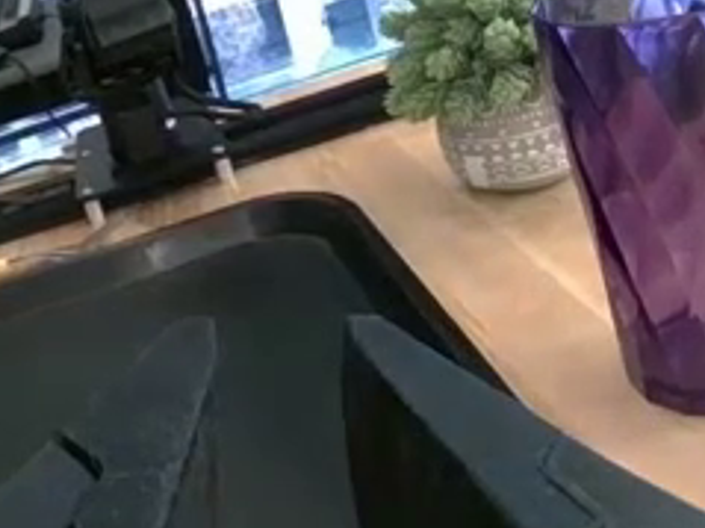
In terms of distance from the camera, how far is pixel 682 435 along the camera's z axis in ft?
1.248

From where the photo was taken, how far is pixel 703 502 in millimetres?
349

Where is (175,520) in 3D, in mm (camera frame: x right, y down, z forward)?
(-12, 18, 66)

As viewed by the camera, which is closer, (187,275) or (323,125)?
(187,275)

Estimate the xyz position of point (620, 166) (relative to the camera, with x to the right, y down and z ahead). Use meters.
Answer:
(0.090, -0.034, 0.344)

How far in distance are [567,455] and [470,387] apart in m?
0.014

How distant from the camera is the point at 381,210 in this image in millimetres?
623

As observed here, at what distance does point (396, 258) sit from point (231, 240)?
14.7cm

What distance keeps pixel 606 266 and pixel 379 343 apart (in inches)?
11.80

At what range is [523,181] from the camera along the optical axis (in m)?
0.590

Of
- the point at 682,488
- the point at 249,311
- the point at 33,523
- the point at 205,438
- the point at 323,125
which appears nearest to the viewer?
the point at 33,523

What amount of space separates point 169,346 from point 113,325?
480 mm

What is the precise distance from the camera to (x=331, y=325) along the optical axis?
0.504 metres

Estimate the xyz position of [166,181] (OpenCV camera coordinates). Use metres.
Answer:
(-0.147, -0.065, 0.741)

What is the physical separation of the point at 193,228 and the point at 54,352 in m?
0.126

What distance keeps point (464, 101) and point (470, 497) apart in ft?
1.630

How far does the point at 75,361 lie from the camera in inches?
20.87

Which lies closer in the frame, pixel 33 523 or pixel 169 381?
pixel 33 523

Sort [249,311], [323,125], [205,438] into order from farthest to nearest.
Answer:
[323,125], [249,311], [205,438]

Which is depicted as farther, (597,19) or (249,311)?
(249,311)

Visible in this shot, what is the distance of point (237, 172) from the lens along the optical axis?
751mm

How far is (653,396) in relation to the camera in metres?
0.399

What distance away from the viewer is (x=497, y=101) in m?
0.550
